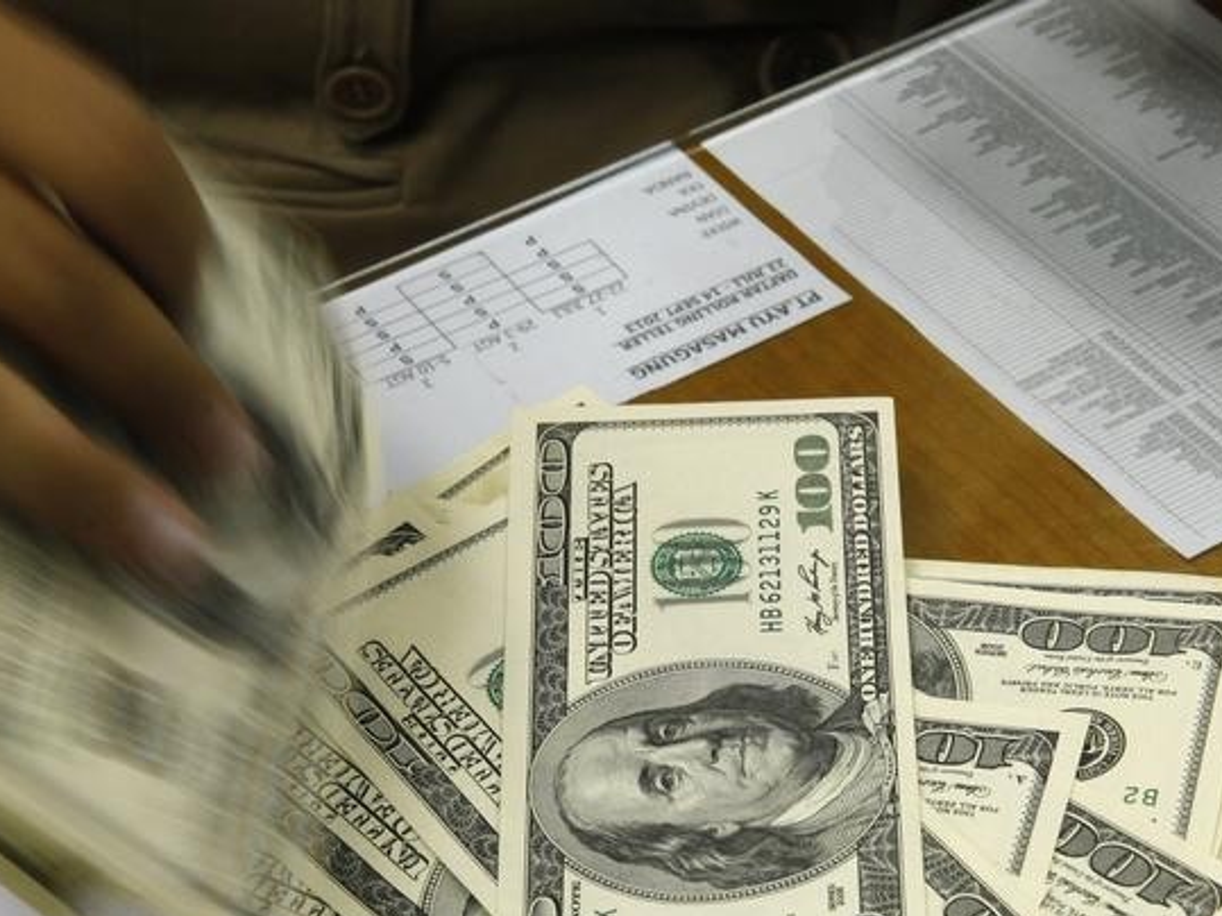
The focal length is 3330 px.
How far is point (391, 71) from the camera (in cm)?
76.8
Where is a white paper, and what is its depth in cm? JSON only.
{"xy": [567, 309], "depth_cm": 69.9}
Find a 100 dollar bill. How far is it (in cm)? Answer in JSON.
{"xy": [710, 774], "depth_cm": 60.5}
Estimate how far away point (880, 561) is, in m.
0.636
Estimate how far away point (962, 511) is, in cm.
65.4
